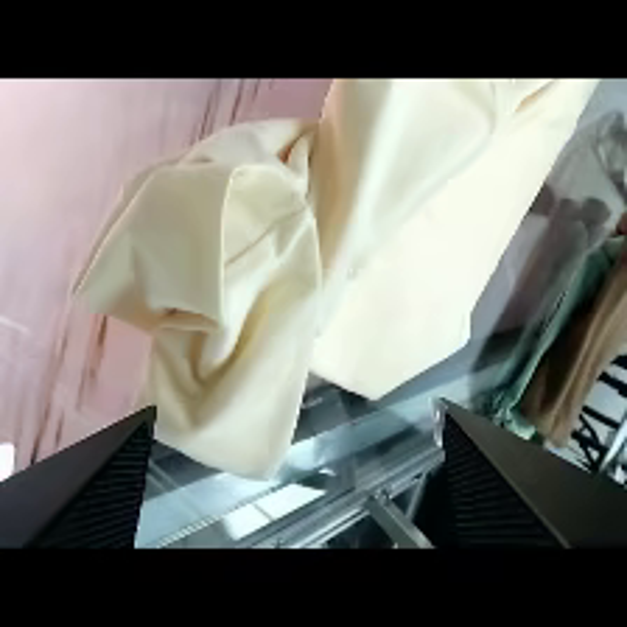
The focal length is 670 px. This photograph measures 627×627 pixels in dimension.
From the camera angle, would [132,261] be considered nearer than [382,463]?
Yes

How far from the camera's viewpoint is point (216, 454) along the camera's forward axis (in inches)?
11.91

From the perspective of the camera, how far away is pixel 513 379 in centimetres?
93.3

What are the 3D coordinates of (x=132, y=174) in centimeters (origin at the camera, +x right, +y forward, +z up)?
(-6.5, 27.3, 6.1)

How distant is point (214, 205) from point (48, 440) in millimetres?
152

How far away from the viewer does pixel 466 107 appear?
42.9cm

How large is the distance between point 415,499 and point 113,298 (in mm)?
569

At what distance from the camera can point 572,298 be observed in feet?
3.026

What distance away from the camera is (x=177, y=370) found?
29.4cm

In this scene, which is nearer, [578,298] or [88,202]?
[88,202]

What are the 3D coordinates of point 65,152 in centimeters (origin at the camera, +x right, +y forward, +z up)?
(-8.6, 25.4, 6.5)

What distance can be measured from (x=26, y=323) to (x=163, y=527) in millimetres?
190

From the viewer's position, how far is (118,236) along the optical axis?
258mm

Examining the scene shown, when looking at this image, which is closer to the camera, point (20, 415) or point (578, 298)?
point (20, 415)

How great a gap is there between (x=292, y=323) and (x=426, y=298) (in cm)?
30.7

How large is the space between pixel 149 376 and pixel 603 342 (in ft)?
2.664

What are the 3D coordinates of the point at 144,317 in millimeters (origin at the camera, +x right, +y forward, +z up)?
(-63, 286, 3)

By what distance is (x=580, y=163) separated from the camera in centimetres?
77.5

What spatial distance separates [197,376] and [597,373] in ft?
2.716

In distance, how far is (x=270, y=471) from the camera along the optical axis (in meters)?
0.325

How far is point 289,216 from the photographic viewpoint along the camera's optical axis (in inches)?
10.59
